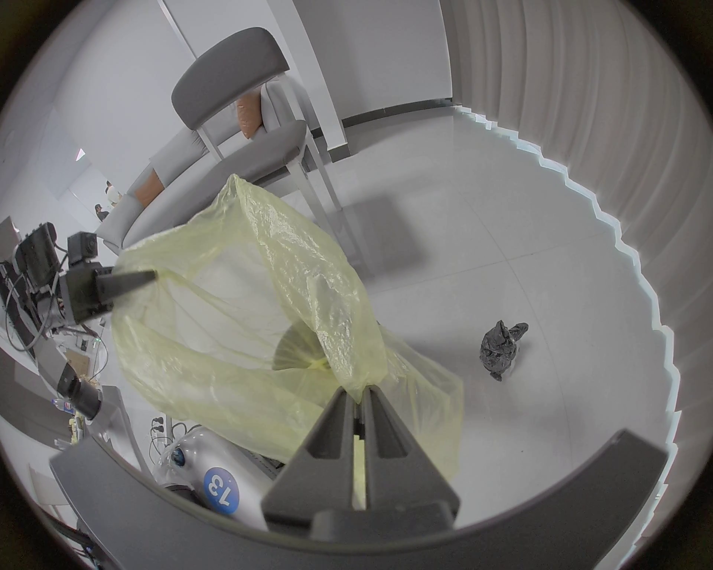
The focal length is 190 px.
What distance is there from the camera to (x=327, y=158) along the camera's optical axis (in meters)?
1.224

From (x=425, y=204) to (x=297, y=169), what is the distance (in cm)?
57.7

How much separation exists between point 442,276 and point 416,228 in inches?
8.79

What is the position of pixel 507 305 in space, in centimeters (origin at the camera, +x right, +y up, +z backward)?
(43.8, -5.7, -46.6)

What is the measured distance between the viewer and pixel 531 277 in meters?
0.474

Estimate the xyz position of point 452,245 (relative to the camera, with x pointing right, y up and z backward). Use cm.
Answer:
(32.9, 13.7, -61.2)

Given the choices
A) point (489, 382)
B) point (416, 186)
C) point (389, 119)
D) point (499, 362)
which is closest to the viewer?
point (499, 362)

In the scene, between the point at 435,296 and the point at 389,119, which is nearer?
the point at 435,296

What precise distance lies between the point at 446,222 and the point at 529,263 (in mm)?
329

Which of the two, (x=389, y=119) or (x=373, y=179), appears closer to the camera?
(x=373, y=179)

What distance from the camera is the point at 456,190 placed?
736 millimetres

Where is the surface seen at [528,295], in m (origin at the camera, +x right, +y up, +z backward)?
(0.515, -0.029, -0.456)

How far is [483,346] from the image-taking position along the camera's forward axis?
0.360m

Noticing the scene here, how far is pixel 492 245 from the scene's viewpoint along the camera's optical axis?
22.31 inches

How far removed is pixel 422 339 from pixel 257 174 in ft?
1.807

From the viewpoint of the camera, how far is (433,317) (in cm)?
51.8

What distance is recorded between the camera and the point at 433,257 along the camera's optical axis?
611 mm

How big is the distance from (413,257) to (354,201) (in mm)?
434

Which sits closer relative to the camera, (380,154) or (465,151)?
(465,151)

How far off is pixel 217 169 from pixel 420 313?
0.767 m

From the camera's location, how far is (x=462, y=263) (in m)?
0.570

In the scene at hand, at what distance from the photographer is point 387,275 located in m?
0.627

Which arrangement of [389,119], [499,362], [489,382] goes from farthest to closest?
[389,119] > [489,382] > [499,362]
